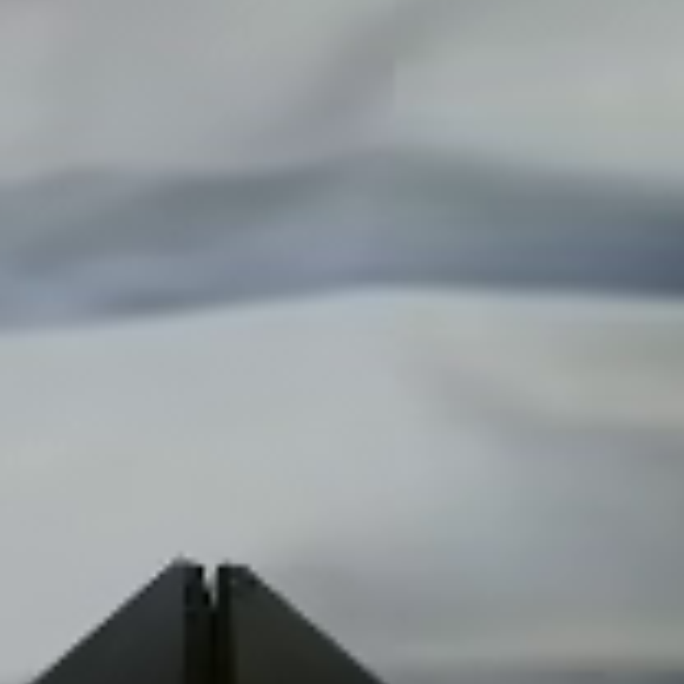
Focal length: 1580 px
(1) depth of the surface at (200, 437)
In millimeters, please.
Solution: I'd say 294 millimeters.
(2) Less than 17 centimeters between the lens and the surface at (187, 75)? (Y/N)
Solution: N.
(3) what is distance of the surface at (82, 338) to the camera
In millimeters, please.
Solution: Roughly 277 millimeters from the viewpoint.
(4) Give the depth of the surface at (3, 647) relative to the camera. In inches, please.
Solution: Its depth is about 10.9 inches.
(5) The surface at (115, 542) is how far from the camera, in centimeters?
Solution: Around 28.7 centimeters.
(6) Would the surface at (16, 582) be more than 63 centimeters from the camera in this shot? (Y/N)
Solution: N.
